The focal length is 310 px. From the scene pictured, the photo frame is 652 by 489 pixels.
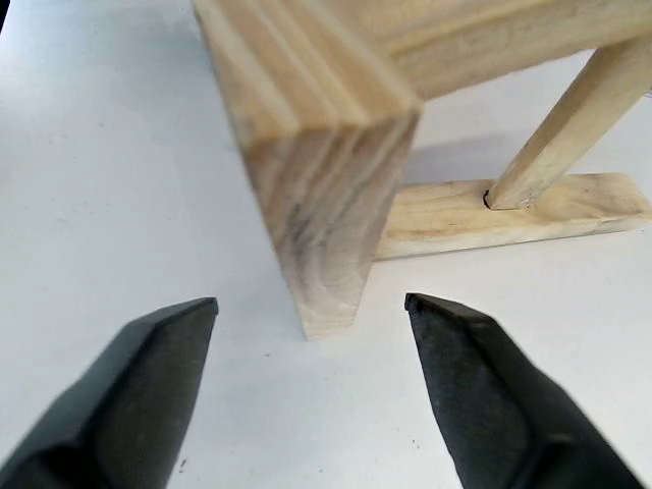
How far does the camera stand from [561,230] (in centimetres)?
16.8

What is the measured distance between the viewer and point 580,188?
6.82 inches

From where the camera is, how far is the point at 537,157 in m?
0.14

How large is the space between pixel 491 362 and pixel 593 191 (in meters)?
0.17

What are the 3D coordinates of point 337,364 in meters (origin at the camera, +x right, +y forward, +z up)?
(0.006, 0.136, -0.043)

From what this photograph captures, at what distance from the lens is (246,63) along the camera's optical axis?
51 millimetres

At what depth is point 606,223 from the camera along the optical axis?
0.17m

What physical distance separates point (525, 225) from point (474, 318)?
0.389ft

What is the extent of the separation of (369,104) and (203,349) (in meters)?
0.08

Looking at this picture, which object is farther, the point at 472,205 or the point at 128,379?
the point at 472,205

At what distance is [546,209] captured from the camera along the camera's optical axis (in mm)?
166

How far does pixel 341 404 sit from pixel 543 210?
14.6 centimetres

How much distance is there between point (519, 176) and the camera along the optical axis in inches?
5.71

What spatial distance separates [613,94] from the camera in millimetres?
110

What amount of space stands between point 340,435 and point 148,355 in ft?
0.30

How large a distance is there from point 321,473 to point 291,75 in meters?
0.13

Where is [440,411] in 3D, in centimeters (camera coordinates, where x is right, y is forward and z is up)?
(3.0, 8.0, -3.7)

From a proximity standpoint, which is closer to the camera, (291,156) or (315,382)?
(291,156)

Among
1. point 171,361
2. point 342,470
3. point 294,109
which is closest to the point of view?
point 294,109

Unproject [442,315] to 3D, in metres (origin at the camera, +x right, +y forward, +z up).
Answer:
(0.030, 0.079, -0.013)

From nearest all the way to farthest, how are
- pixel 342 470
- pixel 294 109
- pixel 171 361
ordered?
pixel 294 109, pixel 171 361, pixel 342 470

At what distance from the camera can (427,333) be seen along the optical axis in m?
0.09

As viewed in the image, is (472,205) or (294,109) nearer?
(294,109)
